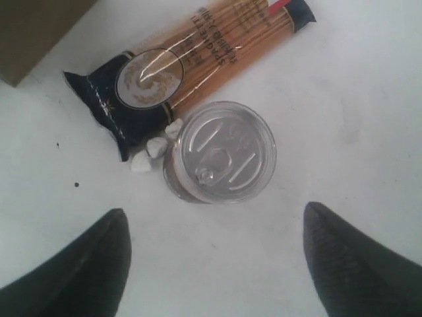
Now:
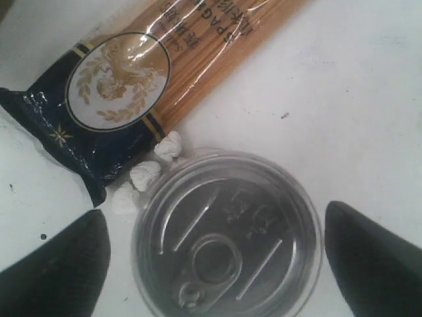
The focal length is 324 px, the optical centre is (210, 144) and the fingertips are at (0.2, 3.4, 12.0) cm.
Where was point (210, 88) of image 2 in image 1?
[206, 93]
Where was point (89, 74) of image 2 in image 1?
[132, 70]
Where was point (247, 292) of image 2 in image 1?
[235, 179]
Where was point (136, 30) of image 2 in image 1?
[166, 47]
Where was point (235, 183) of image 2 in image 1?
[231, 120]
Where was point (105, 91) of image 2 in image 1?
[140, 83]
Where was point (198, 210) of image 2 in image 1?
[211, 132]
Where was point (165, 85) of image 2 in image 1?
[179, 85]
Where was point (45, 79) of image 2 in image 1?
[104, 68]
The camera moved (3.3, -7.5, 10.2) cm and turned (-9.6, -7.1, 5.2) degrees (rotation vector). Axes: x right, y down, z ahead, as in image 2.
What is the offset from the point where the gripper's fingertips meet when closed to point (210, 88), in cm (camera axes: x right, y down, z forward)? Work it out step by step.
Same point in image 1: (206, 93)
Lens distortion: small
With the camera's turn undone = (206, 93) rotated by (9.6, 7.1, -5.2) degrees = (240, 34)
Disparity in y = 34 − 88 = -54 px
Pixels from centre = 34 − 144 = -110 px
Depth = (focal length × move down − pixels from centre × move ahead) ÷ disparity = (324 × (-7.5) − (-110) × 10.2) ÷ (-54) = (-2430 − (-1122)) ÷ (-54) = -1308 ÷ (-54) = 24.2 cm
Right of the camera = (x − centre x) × depth ÷ focal length = (210 − 210) × 24.2 ÷ 324 = 0.0 cm
Down from the camera = (y − centre y) × depth ÷ focal length = (88 − 144) × 24.2 ÷ 324 = -4.2 cm
From the fingertips = (right, down, depth) − fingertips = (0.0, -4.2, 24.2) − (0.2, 3.4, 12.0) = (-0.2, -7.6, 12.2) cm
Between the fingers? no
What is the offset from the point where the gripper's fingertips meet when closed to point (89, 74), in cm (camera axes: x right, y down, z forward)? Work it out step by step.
Same point in image 1: (132, 70)
Lens distortion: small
With the camera's turn undone = (132, 70) rotated by (9.6, 7.1, -5.2) degrees = (162, 19)
Disparity in x = 162 − 89 = 73 px
Pixels from centre = 162 − 210 = -48 px
Depth = (focal length × move right − pixels from centre × move ahead) ÷ disparity = (324 × 3.3 − (-48) × 10.2) ÷ 73 = (1069.2 − (-489.6)) ÷ 73 = 1558.8 ÷ 73 = 21.4 cm
Right of the camera = (x − centre x) × depth ÷ focal length = (89 − 210) × 21.4 ÷ 324 = -8.0 cm
Down from the camera = (y − centre y) × depth ÷ focal length = (74 − 144) × 21.4 ÷ 324 = -4.6 cm
From the fingertips = (right, down, depth) − fingertips = (-8.0, -4.6, 21.4) − (0.2, 3.4, 12.0) = (-8.2, -8.0, 9.4) cm
Between the fingers? no
